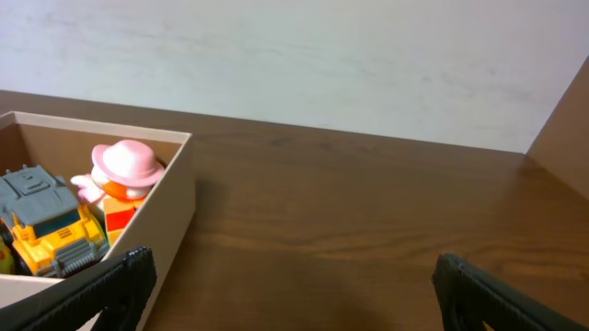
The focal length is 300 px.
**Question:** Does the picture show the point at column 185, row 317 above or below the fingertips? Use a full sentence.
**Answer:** In the picture, the point at column 185, row 317 is below the fingertips.

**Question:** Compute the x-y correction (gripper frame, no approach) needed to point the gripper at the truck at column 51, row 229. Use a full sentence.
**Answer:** The in-plane displacement from the gripper axis to the truck at column 51, row 229 amounts to 19.2 centimetres left and 7.4 centimetres down.

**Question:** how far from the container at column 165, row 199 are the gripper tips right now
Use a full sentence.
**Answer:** Right now, the container at column 165, row 199 is 18.7 centimetres from the gripper tips.

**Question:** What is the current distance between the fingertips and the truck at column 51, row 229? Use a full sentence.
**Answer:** The truck at column 51, row 229 sits 23.9 centimetres from the gripper's fingertips.

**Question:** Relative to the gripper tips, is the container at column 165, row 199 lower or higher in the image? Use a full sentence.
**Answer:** The container at column 165, row 199 is higher in the image.

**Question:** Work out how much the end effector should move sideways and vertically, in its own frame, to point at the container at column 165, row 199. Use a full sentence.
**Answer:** The in-plane displacement from the gripper axis to the container at column 165, row 199 amounts to 10.7 centimetres left and 5.9 centimetres down.

